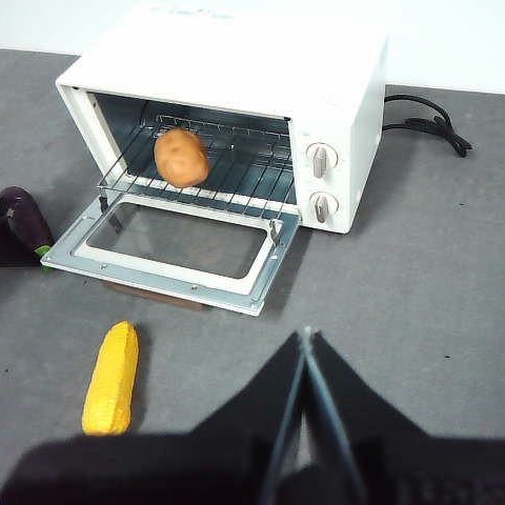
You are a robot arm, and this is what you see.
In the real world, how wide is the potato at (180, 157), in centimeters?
6.0cm or so.
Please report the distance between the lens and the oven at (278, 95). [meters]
Its depth is about 0.518m.
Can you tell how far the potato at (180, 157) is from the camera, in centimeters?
About 56.1cm from the camera.
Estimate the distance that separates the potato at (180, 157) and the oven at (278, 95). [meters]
0.139m
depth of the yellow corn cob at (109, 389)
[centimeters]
Somewhere near 48.9cm.
